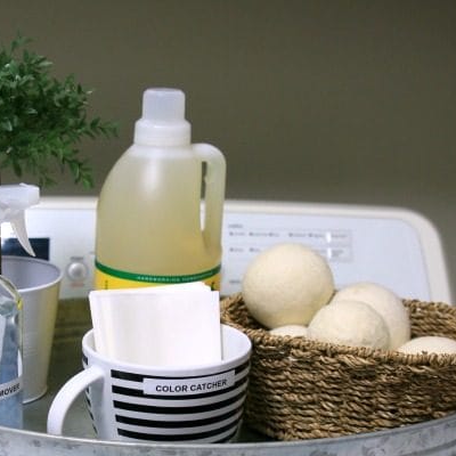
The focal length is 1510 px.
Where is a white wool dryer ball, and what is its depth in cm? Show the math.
Position in the image: (286, 285)
Endpoints: (245, 302), (330, 267)
Span in pixels = √((330 - 245)² + (302 - 267)²) = 92 px
True span ≈ 7.5 cm
Depth = focal length · true span / span in pixels = 1510 · 7.5 / 92 = 123.1 cm
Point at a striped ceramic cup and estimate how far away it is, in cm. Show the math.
Position in the image: (160, 396)
Endpoints: (50, 407), (244, 389)
Span in pixels = √((244 - 50)² + (407 - 389)²) = 195 px
True span ≈ 14.4 cm
Depth = focal length · true span / span in pixels = 1510 · 14.4 / 195 = 111.5 cm
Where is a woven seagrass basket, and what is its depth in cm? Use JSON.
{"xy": [367, 374], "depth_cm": 113.2}
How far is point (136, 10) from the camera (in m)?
1.666
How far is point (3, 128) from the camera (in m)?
1.192
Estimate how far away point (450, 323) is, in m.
1.278
